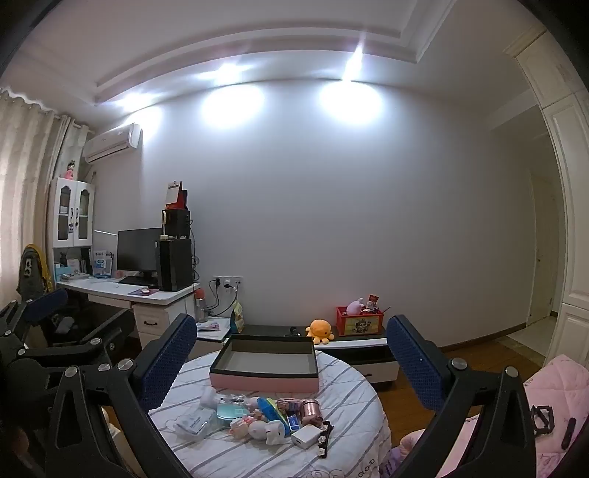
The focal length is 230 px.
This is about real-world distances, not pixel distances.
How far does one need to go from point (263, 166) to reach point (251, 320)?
3.991 ft

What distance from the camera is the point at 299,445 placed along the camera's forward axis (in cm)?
30.8

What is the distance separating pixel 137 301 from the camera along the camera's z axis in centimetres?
121.4

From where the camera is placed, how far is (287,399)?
1.422ft

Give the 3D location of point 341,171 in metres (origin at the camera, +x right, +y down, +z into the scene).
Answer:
(0.403, -0.624, 1.660)

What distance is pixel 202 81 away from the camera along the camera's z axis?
4.976ft

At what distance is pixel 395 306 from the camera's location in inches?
66.64

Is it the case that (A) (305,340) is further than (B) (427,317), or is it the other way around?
(B) (427,317)

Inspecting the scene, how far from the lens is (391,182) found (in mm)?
1647

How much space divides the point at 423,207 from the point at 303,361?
1.631m

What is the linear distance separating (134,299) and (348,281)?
154.4cm

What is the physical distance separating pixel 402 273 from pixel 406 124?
52.04 inches

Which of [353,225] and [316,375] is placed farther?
[353,225]

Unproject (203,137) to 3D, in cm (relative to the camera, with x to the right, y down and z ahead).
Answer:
(-74.5, -99.4, 168.6)

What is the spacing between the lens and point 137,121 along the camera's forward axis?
1710 millimetres

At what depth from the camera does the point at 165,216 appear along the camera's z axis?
1.415 meters
